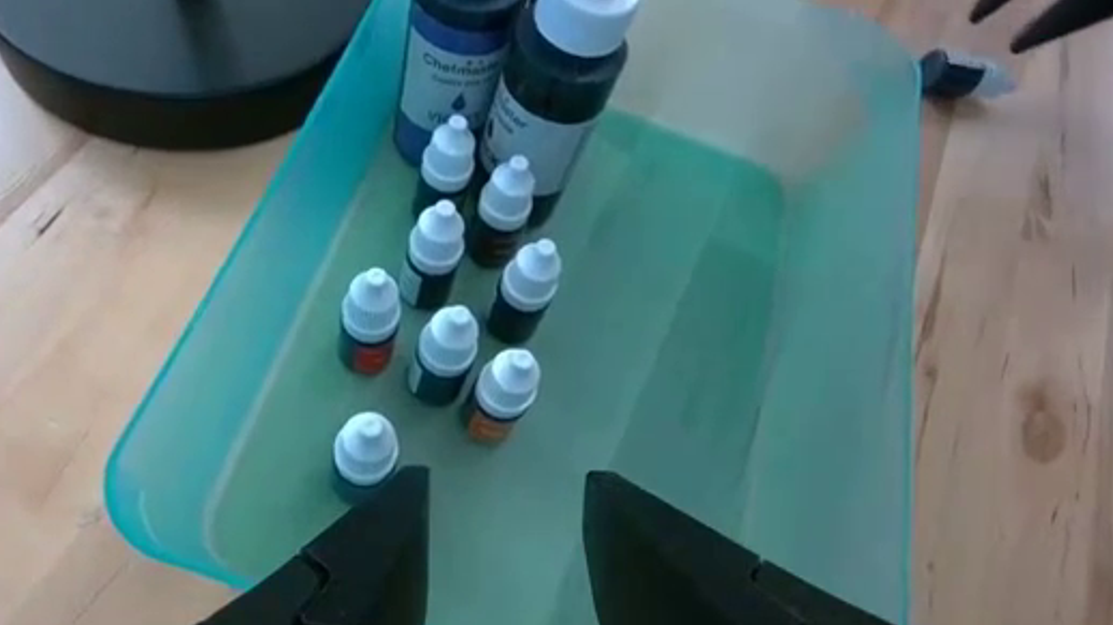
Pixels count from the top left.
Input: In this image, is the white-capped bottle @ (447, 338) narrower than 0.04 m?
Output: Yes.
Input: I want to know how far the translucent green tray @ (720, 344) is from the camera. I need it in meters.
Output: 0.268
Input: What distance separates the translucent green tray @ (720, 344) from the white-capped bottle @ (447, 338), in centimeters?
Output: 12.1
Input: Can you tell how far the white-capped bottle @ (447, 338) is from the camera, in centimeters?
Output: 20.7
